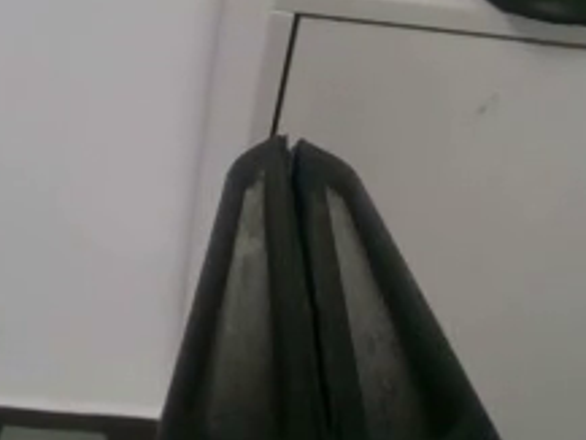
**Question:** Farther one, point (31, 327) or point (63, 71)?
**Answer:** Point (31, 327).

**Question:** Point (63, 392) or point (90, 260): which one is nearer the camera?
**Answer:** Point (90, 260).

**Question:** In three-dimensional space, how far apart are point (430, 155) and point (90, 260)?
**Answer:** 49.4cm.

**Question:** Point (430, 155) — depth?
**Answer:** 37.7cm.

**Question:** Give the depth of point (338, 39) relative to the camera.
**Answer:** 33.2cm.

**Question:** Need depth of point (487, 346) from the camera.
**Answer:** 47.5cm.

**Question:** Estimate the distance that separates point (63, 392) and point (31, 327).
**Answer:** 11.0cm.

